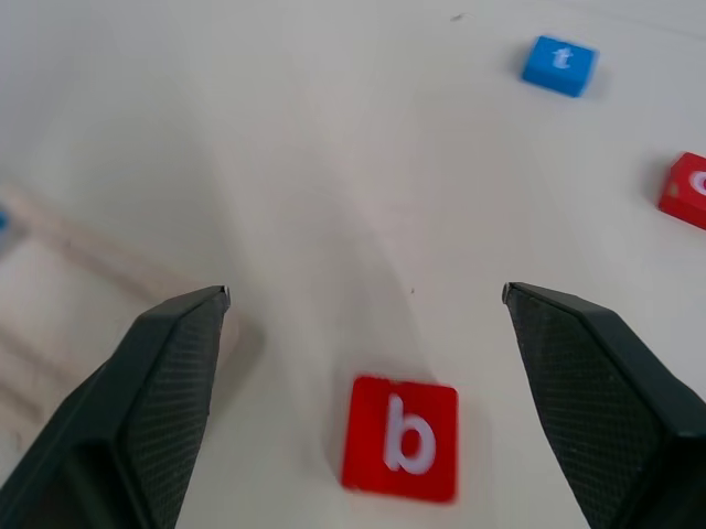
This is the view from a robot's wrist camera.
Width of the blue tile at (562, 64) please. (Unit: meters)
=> Around 0.031 m.
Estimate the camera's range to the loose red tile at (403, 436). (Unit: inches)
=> Around 4.9 in.
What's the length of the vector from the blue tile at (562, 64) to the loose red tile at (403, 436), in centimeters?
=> Around 18.7 cm.
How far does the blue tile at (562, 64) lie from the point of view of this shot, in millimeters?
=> Around 206 mm.
